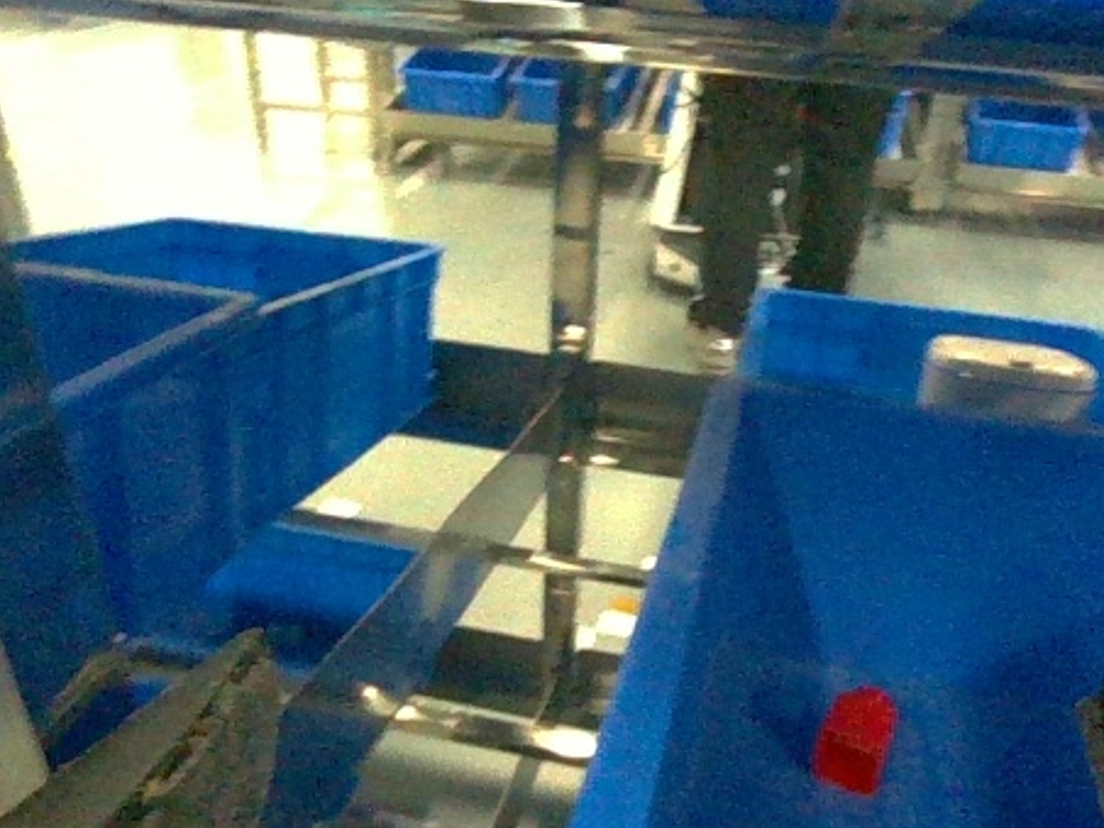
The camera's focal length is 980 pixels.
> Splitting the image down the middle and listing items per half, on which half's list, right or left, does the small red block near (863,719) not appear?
left
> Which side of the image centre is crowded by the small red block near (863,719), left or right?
right
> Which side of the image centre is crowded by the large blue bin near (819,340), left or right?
right
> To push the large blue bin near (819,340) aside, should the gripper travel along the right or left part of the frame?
right
